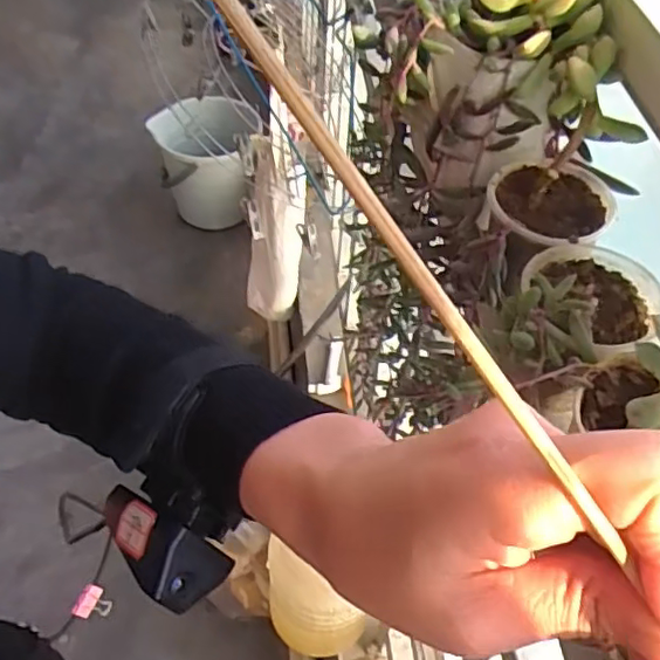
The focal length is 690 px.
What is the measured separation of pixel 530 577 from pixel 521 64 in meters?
0.296

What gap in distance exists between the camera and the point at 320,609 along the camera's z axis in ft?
2.781

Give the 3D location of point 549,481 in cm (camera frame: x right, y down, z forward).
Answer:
(4.8, 3.3, 15.3)

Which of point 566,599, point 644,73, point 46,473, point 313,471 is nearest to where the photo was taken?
point 566,599

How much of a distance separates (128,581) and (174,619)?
0.362 ft

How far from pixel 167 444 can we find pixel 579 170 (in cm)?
27.6

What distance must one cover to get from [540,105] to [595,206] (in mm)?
65

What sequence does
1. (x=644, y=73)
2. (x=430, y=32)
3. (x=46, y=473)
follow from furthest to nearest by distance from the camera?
(x=46, y=473)
(x=430, y=32)
(x=644, y=73)

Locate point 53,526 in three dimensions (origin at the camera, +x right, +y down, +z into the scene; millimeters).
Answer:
(-550, 390, 1376)

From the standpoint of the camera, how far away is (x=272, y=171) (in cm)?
123.5

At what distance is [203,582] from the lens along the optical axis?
0.906 feet

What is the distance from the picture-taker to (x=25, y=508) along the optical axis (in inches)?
55.30

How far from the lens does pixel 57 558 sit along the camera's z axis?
133.5 cm

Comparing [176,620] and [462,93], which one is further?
[176,620]

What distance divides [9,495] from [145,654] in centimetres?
45.0

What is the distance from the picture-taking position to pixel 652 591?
0.152 metres

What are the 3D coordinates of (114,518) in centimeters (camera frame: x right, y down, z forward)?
(-9.4, 8.2, 30.2)

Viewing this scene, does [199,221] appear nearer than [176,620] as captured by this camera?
No

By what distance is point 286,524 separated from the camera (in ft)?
0.747

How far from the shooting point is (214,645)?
1.238 metres

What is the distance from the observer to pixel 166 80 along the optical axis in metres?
2.182

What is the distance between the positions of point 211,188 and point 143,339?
1473 mm

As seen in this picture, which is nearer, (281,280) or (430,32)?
(430,32)
